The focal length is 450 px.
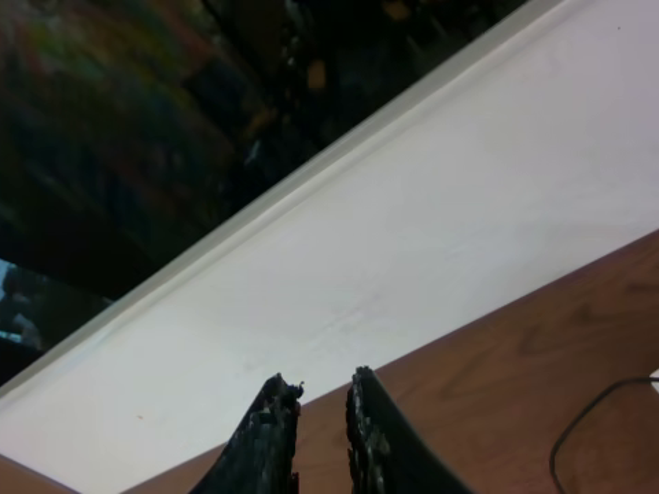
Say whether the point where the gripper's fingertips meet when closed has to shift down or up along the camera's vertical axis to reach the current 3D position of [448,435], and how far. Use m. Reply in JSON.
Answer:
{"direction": "down", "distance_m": 0.231}

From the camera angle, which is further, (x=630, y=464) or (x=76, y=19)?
(x=76, y=19)

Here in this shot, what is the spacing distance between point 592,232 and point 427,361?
0.313m

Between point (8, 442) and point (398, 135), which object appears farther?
point (8, 442)

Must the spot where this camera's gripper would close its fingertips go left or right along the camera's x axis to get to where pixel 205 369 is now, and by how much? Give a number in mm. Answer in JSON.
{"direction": "left", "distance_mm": 217}

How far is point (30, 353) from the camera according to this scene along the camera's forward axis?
928 mm

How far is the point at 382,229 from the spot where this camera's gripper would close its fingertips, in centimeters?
55.4

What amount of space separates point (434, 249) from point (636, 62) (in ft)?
1.066

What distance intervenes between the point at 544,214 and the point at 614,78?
0.186 metres

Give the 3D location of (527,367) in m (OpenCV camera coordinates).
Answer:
(0.276, 0.168, 0.636)

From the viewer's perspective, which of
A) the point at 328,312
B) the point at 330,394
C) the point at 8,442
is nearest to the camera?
the point at 328,312

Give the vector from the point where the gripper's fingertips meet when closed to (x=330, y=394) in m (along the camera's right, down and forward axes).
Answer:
(0.006, 0.237, 0.726)

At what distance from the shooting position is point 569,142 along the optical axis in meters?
0.582

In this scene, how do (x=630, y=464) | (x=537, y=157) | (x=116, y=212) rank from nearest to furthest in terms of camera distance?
1. (x=630, y=464)
2. (x=537, y=157)
3. (x=116, y=212)

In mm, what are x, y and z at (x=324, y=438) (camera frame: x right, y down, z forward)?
(-9, 327, 760)

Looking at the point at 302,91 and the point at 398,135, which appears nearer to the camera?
the point at 398,135

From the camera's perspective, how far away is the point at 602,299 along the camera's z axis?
639 mm

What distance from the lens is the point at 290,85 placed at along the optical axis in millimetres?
926

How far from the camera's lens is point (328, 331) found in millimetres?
741

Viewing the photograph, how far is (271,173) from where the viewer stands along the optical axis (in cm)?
102.4

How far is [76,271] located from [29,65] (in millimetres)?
514

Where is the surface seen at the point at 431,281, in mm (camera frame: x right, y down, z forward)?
(156, 54, 694)

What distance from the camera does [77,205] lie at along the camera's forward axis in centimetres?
104.3

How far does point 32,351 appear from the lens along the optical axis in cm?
93.2

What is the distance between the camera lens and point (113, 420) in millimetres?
857

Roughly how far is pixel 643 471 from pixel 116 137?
1054 mm

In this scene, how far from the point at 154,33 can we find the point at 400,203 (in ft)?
2.049
